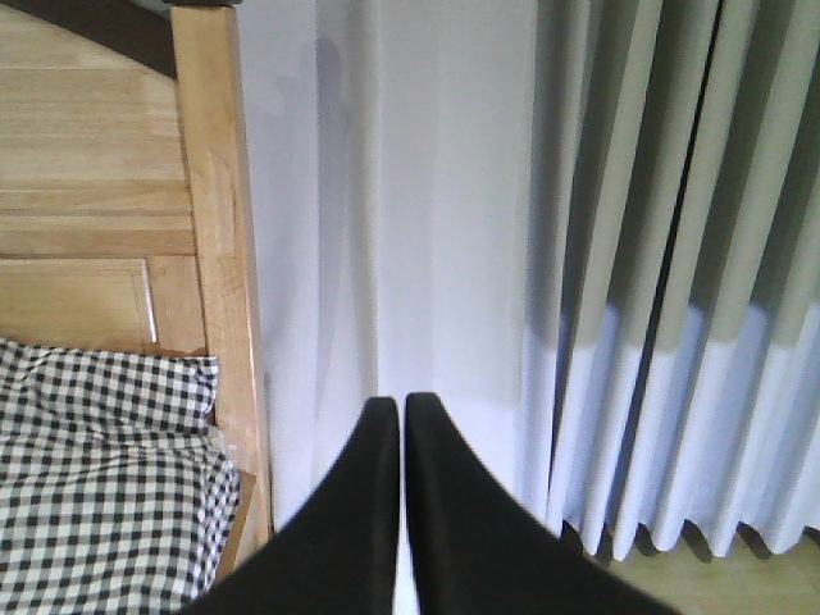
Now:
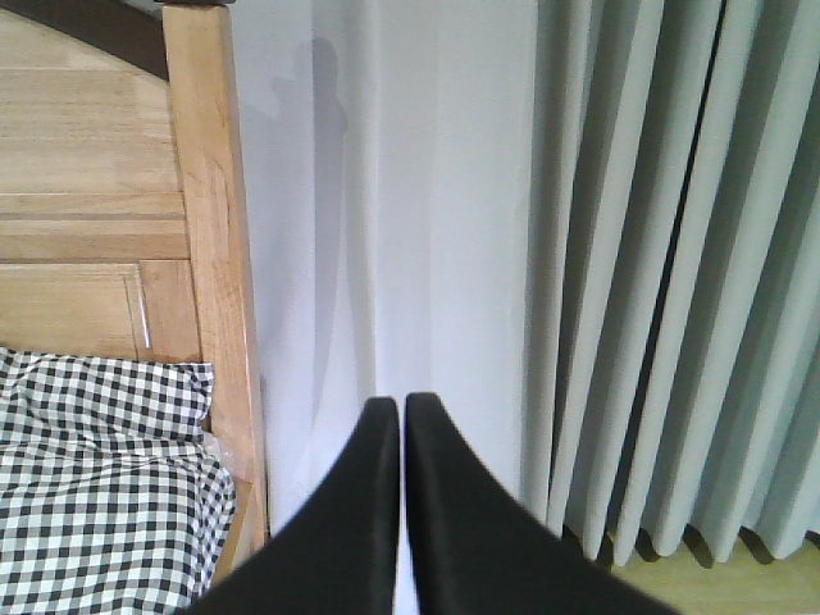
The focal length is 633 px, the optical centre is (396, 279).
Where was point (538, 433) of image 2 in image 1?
[538, 428]
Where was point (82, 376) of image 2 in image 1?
[90, 369]
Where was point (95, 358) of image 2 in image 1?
[103, 351]
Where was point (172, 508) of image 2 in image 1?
[178, 498]
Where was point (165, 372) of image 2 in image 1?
[172, 365]
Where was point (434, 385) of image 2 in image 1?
[435, 385]
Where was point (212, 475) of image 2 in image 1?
[217, 468]
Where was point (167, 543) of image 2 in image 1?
[173, 532]
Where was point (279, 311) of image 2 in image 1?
[283, 307]
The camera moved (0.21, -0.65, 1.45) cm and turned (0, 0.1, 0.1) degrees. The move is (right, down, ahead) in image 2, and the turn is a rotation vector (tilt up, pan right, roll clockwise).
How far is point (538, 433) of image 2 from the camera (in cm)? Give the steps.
Match in image 1: (538, 428)
Lens distortion: small
With the camera's turn undone = (538, 428) rotated by (0, -0.1, -0.1) degrees = (537, 428)
Disparity in y = 428 - 433 = -5 px, too small to triangulate
Depth ≈ 113.5 cm
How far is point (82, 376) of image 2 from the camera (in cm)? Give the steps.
Match in image 1: (90, 369)
Lens distortion: small
With the camera's turn undone = (90, 369) rotated by (0, -0.1, -0.1) degrees = (89, 370)
Disparity in x = 89 - 82 = 7 px, too small to triangulate
Depth ≈ 80.5 cm
